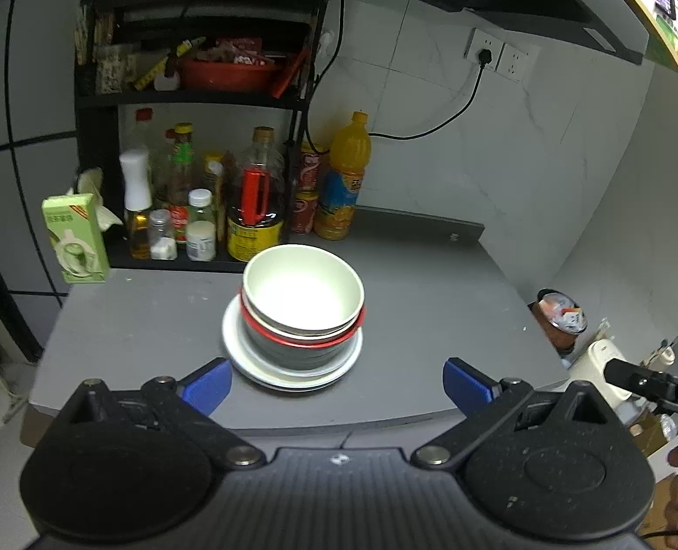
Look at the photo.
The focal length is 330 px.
Looking at point <559, 515> and point <408, 365>, the one further back is point <408, 365>.
Looking at the nested bowls at <303, 298> and point <499, 252>, the one further back is point <499, 252>.
Looking at the plates at <294, 373> and point <480, 381>, the one further back is the plates at <294, 373>.
Looking at point <333, 46> and point <571, 398>, the one further back is point <333, 46>.
